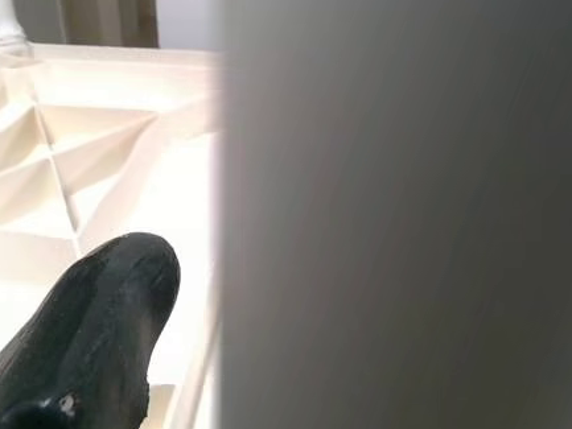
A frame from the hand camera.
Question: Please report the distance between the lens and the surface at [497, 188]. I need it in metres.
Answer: 0.075 m.

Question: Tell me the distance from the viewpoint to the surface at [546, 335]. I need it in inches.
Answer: 2.6 in.

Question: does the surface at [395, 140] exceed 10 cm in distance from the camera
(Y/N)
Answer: N.

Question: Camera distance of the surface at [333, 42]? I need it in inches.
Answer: 3.4 in.

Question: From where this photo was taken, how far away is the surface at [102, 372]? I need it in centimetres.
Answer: 6.5 cm.

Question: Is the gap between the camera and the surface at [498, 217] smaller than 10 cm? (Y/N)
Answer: Y.

